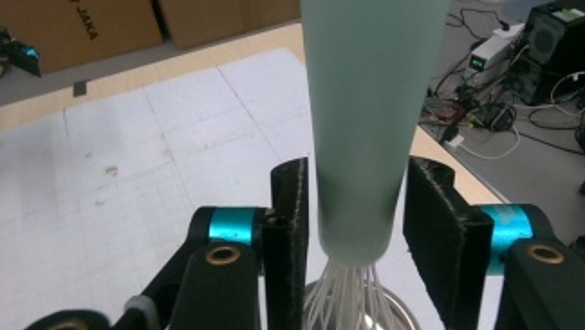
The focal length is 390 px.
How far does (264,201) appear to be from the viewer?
1.574 ft

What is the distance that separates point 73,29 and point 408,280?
2.005m

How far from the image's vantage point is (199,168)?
1.733ft

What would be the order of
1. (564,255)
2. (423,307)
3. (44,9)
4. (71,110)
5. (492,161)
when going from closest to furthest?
(564,255)
(423,307)
(71,110)
(492,161)
(44,9)

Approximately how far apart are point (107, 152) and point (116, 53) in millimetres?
1677

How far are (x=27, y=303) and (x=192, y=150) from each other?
0.252 m

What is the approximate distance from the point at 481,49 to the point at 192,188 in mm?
1484

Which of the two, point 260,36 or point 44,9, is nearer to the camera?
point 260,36

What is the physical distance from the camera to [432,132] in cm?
150.8

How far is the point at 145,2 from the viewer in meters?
1.936

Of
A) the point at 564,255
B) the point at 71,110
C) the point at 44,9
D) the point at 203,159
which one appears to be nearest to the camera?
the point at 564,255

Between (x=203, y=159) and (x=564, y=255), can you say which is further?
(x=203, y=159)

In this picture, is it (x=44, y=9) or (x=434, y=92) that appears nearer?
(x=434, y=92)

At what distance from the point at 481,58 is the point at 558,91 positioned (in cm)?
32.6

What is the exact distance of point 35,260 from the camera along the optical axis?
44.8 centimetres

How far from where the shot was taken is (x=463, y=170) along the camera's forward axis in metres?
0.507

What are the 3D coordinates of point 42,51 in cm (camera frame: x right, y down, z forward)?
(-114.8, -52.4, 188.9)

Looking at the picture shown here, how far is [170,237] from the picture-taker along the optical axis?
1.493ft

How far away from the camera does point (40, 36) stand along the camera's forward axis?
184.3cm

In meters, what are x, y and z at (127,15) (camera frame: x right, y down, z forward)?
(-0.782, -0.713, 1.934)

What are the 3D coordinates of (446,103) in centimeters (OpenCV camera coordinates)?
(63.3, -25.2, 157.4)

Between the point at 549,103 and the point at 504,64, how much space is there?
24.2 cm

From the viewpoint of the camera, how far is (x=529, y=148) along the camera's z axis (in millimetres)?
1386
